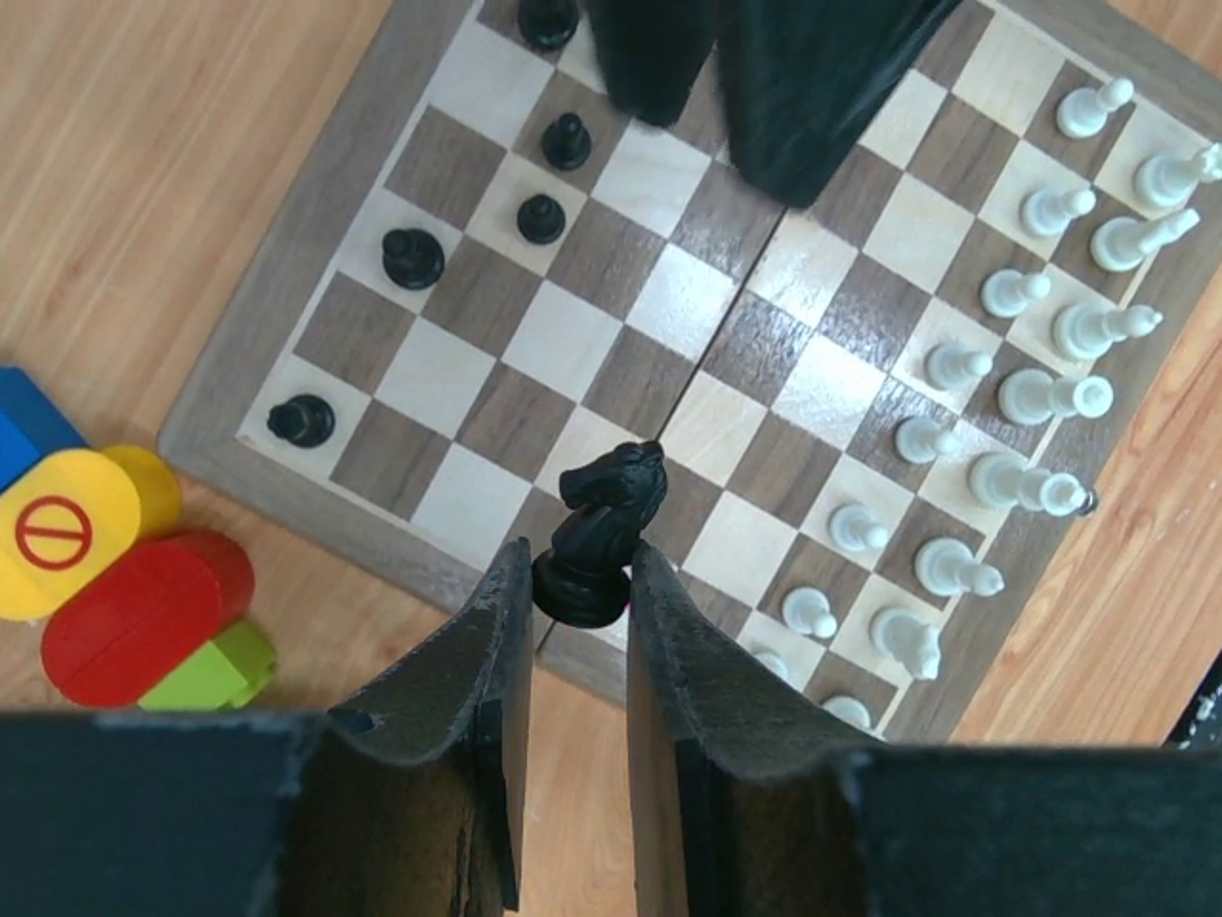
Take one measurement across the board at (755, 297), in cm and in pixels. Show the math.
Real span ≈ 28.6 cm
Edge pixels: (354, 81), (1095, 481)
Span in the image = √((1095 - 354)² + (481 - 81)²) = 842 px
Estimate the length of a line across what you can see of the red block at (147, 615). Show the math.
Real span ≈ 3.8 cm
Edge pixels: (109, 568), (183, 661)
Span in the image = √((183 - 109)² + (661 - 568)²) = 119 px
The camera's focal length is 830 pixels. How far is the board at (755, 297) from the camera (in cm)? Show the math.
Distance = focal length · real span / span in the image = 830 · 28.6 / 842 = 28.2 cm
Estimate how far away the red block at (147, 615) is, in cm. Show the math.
Distance = focal length · real span / span in the image = 830 · 3.8 / 119 = 26.5 cm
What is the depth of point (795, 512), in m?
0.281
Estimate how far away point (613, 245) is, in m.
0.272
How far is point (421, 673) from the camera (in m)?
0.089
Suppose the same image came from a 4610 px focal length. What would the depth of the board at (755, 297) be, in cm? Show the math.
Distance = focal length · real span / span in the image = 4610 · 28.6 / 842 = 156.6 cm
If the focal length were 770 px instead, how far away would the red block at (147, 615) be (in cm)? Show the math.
Distance = focal length · real span / span in the image = 770 · 3.8 / 119 = 24.6 cm
